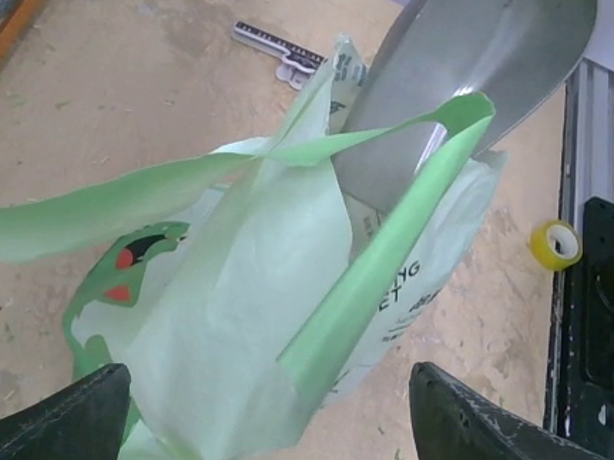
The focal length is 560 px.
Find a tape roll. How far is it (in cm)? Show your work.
Position in the image: (556, 245)
Endpoints: (543, 225), (569, 266)
Size in pixels = sqrt((569 - 543)^2 + (266 - 225)^2) = 49 px
True size: about 4.6 cm
Depth = focal length * true size / size in pixels = 560 * 4.6 / 49 = 52.6 cm
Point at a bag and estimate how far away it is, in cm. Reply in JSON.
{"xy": [245, 306], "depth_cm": 18.2}
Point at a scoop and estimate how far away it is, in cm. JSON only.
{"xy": [499, 24], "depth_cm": 25.1}
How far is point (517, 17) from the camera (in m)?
0.248
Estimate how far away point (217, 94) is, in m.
0.496
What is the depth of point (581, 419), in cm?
48.3
